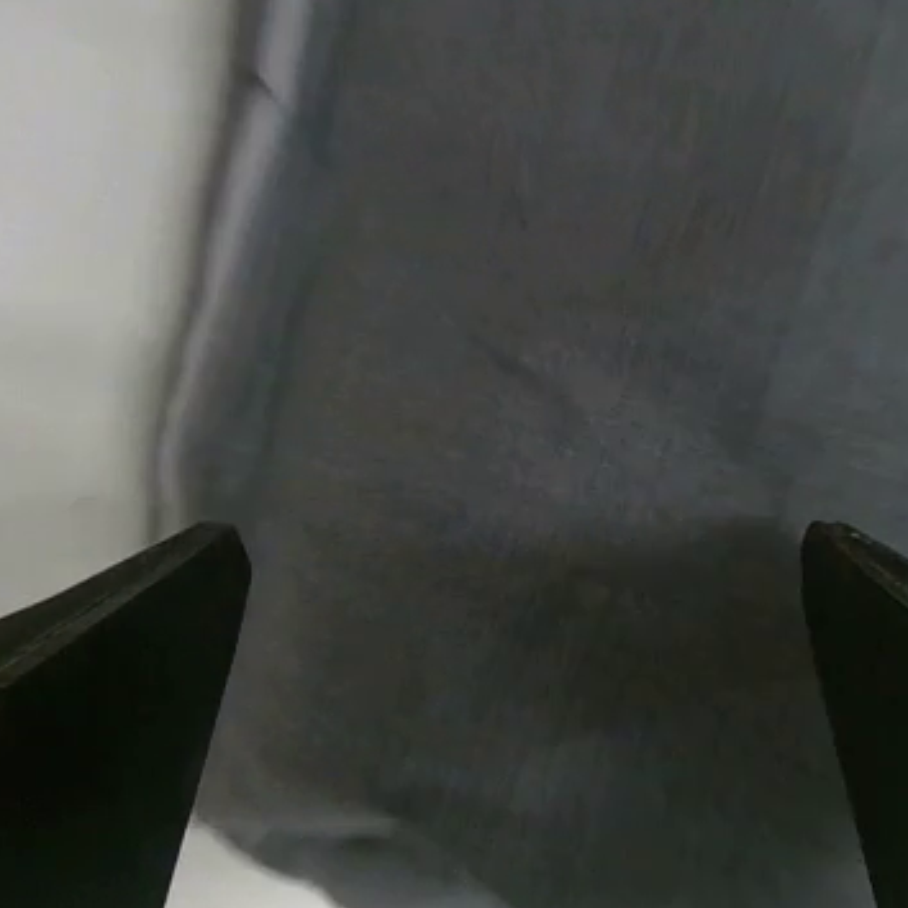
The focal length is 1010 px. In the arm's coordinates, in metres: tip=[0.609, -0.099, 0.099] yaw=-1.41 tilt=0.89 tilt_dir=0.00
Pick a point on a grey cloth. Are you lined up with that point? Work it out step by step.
Grey cloth: at (698, 219)
Spot straight below the gripper: (470, 503)
Error right in the image ≈ 0.052 m
Error up in the image ≈ 0.062 m
Image right, in the arm's axes = (cos(yaw), sin(yaw)) = (cos(-1.41), sin(-1.41)) = (0.160, -0.987)
Image up, in the arm's axes = (-sin(yaw), cos(yaw)) = (0.987, 0.160)
Move = error right · image right + error up · image up = 0.052 · (0.160, -0.987) + 0.062 · (0.987, 0.160) = (0.070, -0.041) m
Target = tip + move = (0.609, -0.099) + (0.070, -0.041) = (0.679, -0.140) m
Distance to move = √(0.070² + (-0.041)²) = 0.081 m
Lined up (within 0.02 m)? 0.081 ≥ 0.02, so no
